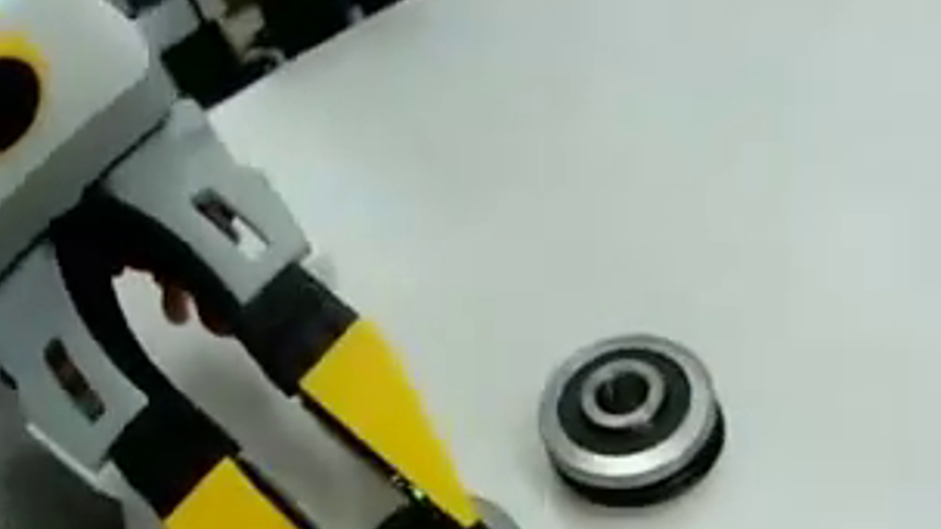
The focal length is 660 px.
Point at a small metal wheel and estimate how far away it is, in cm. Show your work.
Pixel: (629, 416)
Endpoints: (546, 450), (713, 394)
Size in pixels = √((713 - 546)² + (450 - 394)²) = 176 px
Real size ≈ 4.0 cm
Distance from the camera = focal length · real size / size in pixels = 660 · 4.0 / 176 = 15.0 cm
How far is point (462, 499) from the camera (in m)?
0.132
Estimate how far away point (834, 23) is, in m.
0.299
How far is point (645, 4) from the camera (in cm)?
38.0
